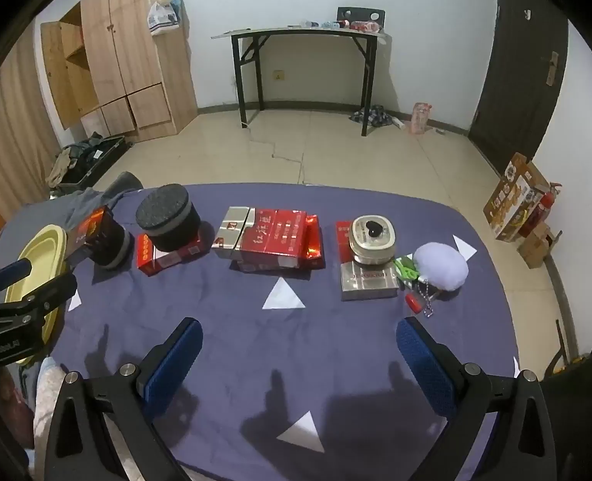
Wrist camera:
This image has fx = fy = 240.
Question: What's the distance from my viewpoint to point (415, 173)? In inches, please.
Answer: 49.5 inches

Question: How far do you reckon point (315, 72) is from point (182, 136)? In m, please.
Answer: 1.185 meters

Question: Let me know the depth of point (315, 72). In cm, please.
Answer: 155.3 centimeters

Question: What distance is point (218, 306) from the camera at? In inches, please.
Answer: 10.5 inches

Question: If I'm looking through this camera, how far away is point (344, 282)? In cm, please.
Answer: 25.0 centimeters

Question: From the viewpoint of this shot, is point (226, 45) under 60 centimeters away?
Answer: no

